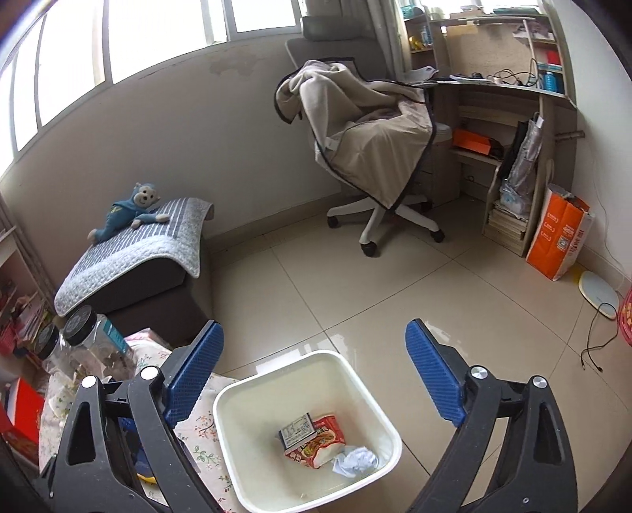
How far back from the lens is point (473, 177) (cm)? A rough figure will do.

Looks like 126 cm.

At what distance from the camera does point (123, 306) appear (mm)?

Roughly 556 mm.

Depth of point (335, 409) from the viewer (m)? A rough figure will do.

0.47 m.

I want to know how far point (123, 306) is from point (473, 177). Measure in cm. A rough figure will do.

Somewhere around 185 cm.

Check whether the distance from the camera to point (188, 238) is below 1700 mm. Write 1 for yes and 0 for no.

1

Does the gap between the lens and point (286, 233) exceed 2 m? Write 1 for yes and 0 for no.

0

